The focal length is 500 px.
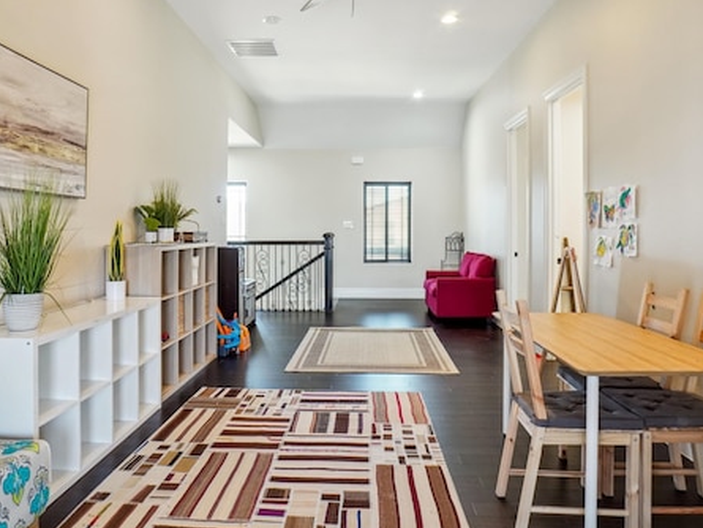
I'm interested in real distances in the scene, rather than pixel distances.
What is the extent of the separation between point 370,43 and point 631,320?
3.75m

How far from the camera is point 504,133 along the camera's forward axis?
608cm

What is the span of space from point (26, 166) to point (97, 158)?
0.79m

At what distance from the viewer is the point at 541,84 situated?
186 inches

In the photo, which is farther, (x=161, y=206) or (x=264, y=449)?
(x=161, y=206)

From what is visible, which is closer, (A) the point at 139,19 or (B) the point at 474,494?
(B) the point at 474,494

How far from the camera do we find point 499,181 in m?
6.33

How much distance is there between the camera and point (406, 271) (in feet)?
29.9

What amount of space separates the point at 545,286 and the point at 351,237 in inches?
185

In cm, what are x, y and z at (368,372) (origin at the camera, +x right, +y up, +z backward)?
(14, -92, -429)

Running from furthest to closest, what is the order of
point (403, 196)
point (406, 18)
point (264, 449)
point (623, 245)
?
point (403, 196)
point (406, 18)
point (623, 245)
point (264, 449)

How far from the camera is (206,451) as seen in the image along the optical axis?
2.73 meters

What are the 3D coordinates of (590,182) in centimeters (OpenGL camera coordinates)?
(179, 61, -377)

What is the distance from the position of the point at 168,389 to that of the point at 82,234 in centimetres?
128

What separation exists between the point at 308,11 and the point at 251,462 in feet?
12.6

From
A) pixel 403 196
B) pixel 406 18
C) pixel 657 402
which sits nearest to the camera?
pixel 657 402

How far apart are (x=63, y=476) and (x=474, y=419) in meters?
2.33

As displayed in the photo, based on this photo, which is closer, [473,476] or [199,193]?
[473,476]

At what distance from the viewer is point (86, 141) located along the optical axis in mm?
3038

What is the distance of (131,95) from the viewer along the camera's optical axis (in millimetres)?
3657

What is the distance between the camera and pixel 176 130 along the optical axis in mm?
4550

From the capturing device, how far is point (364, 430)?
119 inches

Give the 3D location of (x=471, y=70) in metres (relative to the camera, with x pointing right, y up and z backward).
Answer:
(1.53, 2.47, -6.30)
